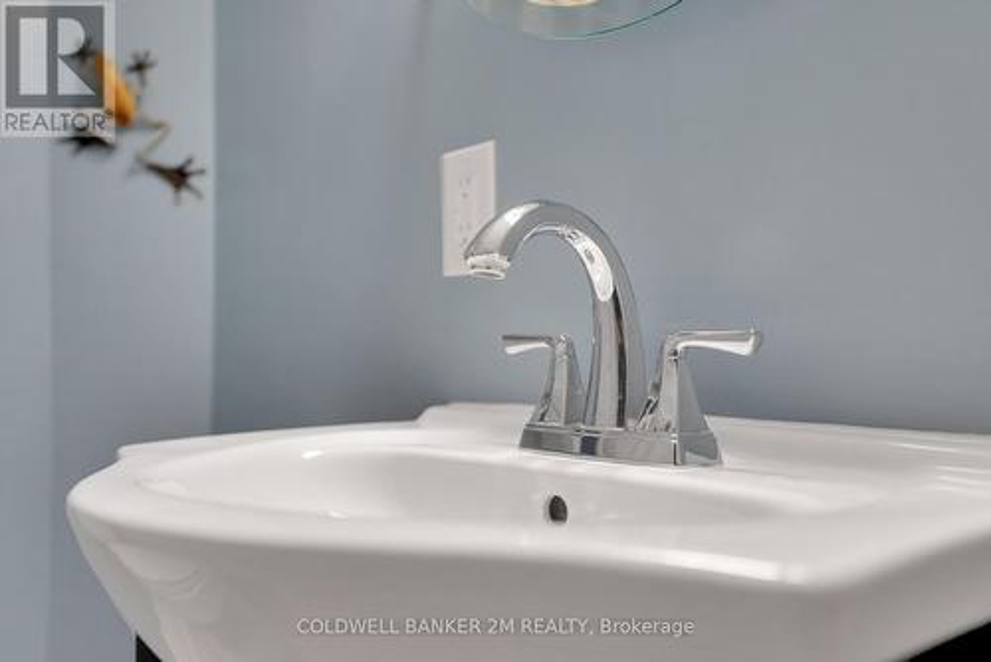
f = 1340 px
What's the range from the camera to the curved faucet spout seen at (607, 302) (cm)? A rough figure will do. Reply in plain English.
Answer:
The z-distance from the camera to the curved faucet spout seen at (607, 302) is 85 cm.
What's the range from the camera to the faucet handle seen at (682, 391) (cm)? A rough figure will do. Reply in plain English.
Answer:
The z-distance from the camera to the faucet handle seen at (682, 391) is 81 cm.
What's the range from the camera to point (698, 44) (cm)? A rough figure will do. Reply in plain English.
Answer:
The z-distance from the camera to point (698, 44) is 90 cm.
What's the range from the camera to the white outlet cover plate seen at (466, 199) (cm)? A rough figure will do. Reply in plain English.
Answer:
The z-distance from the camera to the white outlet cover plate seen at (466, 199) is 110 cm.
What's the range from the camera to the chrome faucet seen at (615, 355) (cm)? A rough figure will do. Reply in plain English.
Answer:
The z-distance from the camera to the chrome faucet seen at (615, 355) is 85 cm.
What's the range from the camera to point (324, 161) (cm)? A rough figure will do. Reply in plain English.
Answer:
The z-distance from the camera to point (324, 161) is 129 cm.
